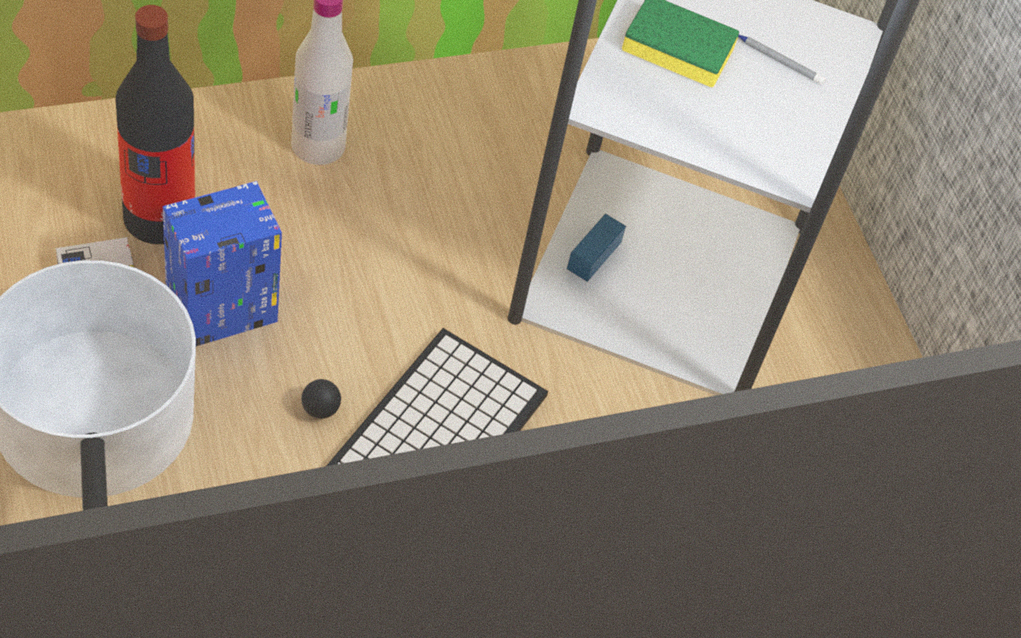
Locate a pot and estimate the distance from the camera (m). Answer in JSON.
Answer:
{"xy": [94, 379], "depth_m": 1.832}

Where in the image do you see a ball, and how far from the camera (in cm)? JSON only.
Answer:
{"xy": [321, 399], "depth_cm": 181.4}

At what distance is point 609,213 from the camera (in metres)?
2.037

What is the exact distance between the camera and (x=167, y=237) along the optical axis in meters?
1.803

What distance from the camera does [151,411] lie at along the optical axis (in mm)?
1819

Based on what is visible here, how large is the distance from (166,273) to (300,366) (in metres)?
0.164

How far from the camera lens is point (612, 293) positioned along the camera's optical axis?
1973 mm

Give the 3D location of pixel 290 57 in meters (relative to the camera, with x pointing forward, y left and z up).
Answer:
(2.393, 0.285, 0.340)

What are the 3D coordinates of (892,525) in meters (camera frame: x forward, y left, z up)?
(1.511, -0.313, -0.170)

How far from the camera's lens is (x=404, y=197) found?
202.1 cm

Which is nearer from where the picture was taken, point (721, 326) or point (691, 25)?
point (691, 25)

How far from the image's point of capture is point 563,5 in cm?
246.1

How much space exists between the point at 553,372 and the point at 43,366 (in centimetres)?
51.4

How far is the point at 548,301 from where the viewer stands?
195.7 centimetres

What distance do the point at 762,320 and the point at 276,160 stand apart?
55.8cm

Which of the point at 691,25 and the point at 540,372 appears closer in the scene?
the point at 691,25

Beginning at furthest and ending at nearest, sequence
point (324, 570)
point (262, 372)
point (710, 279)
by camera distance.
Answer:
point (710, 279), point (262, 372), point (324, 570)

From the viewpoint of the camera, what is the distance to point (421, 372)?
1.871 metres

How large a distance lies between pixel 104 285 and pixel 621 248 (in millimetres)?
559
